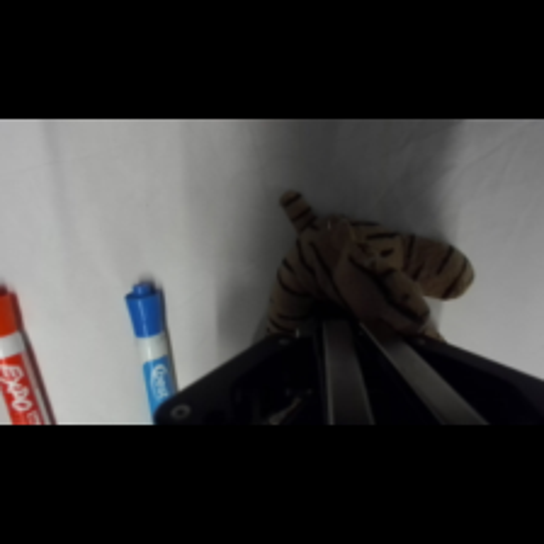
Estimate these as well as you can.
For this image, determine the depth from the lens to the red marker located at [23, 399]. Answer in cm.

18.2 centimetres

